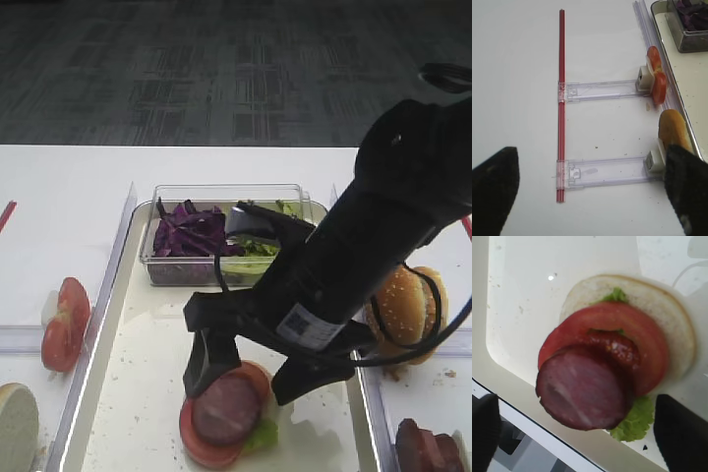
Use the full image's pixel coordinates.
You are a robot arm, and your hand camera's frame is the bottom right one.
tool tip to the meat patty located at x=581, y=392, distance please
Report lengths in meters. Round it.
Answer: 0.02 meters
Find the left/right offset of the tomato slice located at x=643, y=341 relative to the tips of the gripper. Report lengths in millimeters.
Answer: 34 millimeters to the right
